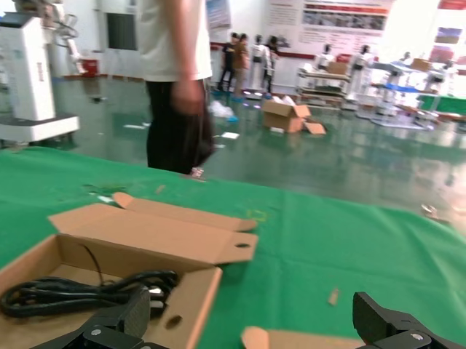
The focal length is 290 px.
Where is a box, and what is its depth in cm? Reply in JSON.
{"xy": [284, 116], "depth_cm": 396.6}
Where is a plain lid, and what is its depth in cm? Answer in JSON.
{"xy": [199, 243], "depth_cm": 45.3}
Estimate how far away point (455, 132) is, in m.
4.773
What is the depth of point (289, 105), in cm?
387.3
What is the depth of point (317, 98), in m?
5.320
